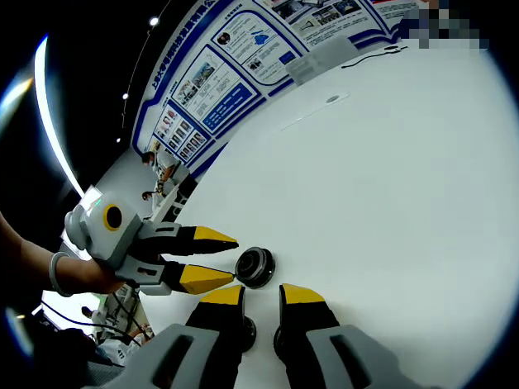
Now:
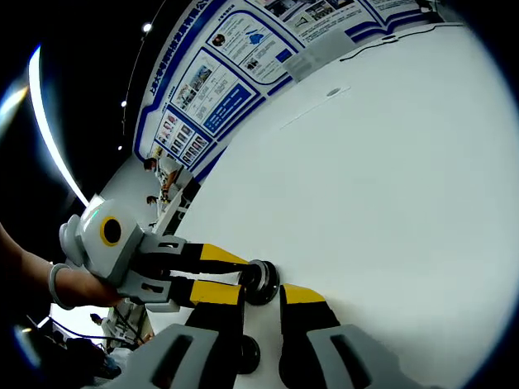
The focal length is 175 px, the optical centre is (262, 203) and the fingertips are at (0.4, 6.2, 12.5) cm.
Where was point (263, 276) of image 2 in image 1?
[261, 261]
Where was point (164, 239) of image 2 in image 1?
[160, 225]
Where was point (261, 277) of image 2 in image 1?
[259, 262]
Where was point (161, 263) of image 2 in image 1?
[157, 247]
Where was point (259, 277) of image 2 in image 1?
[256, 262]
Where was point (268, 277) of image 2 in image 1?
[265, 262]
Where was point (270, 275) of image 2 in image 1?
[267, 260]
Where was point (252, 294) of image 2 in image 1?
[251, 278]
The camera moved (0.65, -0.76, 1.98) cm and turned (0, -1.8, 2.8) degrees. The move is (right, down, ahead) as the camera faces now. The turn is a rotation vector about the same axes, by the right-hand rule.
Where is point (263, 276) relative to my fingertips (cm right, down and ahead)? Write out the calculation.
In image 1: (261, 261)
Lens distortion: too large to triangulate
Depth by eye ≈ 14.0 cm
Right of the camera ≈ 0.1 cm
Down from the camera ≈ 6.2 cm
From the fingertips = (right, down, depth) − fingertips = (0.1, 6.2, 14.0) − (0.4, 6.2, 12.5) = (-0.3, 0.0, 1.5) cm
If I closed now, would that point be between the fingertips? maybe
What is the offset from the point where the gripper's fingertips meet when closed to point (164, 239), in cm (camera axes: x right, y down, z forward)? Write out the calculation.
In image 1: (160, 225)
Lens distortion: too large to triangulate
Depth by eye ≈ 16.9 cm
Right of the camera ≈ -10.8 cm
Down from the camera ≈ 4.0 cm
From the fingertips = (right, down, depth) − fingertips = (-10.8, 4.0, 16.9) − (0.4, 6.2, 12.5) = (-11.2, -2.2, 4.4) cm
If I closed now, would that point be between the fingertips? no
